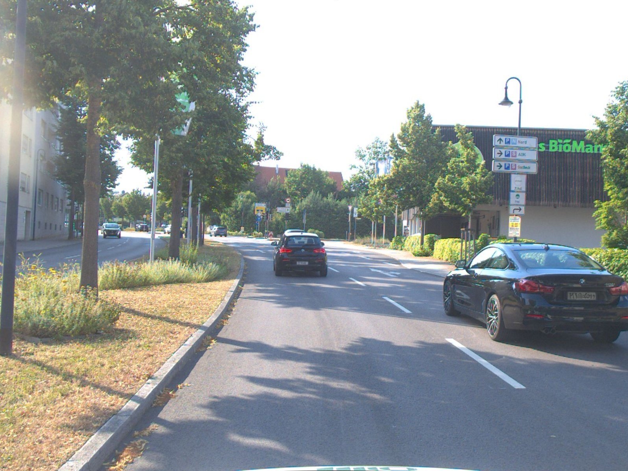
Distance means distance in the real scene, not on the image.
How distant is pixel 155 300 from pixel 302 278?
344 inches

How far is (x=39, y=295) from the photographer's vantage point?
9107 mm

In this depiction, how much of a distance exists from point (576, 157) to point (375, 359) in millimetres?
42185

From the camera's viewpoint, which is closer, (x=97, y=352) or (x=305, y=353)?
(x=97, y=352)

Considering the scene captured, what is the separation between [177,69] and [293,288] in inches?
327

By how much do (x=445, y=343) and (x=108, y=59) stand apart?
6368mm

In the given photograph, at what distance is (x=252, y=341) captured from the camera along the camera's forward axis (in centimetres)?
890

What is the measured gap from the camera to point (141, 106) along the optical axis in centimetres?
990

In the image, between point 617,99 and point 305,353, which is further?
point 617,99

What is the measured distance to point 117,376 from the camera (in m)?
6.17

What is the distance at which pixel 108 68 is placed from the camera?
979cm

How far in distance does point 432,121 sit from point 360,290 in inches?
931

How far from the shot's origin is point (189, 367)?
7214mm

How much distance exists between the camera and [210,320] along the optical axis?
10.2 meters

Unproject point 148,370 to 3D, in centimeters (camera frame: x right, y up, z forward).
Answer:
(-170, -132, 656)

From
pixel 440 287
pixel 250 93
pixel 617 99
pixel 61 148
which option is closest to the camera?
pixel 617 99

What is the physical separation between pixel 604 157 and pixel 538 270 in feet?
24.2

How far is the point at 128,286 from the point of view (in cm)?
1507

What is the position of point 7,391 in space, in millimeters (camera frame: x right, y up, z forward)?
(-2636, -1280, 5545)

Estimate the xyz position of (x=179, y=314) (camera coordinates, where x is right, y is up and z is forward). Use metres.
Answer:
(-2.26, -1.27, 10.79)

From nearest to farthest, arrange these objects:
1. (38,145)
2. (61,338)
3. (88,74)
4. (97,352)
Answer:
(97,352) < (61,338) < (88,74) < (38,145)

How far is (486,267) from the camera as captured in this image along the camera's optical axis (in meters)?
10.4

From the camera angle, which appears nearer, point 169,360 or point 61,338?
point 169,360
